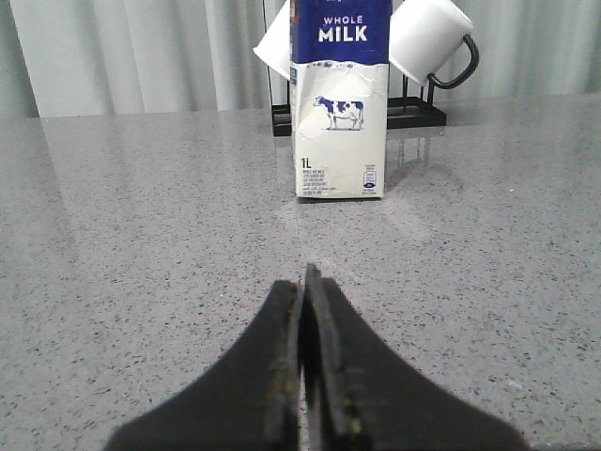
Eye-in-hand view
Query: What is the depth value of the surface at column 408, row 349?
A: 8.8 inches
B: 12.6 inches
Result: A: 8.8 inches
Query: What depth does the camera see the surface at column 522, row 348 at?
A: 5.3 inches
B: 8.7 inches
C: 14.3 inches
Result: B: 8.7 inches
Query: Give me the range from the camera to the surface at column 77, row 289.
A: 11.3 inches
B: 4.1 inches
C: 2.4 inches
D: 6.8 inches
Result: A: 11.3 inches
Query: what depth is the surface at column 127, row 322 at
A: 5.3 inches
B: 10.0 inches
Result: B: 10.0 inches
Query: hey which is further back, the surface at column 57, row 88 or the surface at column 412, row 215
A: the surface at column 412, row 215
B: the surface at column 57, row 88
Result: B: the surface at column 57, row 88
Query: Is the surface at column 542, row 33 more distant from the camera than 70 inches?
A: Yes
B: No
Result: B: No
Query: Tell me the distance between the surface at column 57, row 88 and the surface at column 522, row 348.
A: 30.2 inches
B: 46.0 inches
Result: A: 30.2 inches
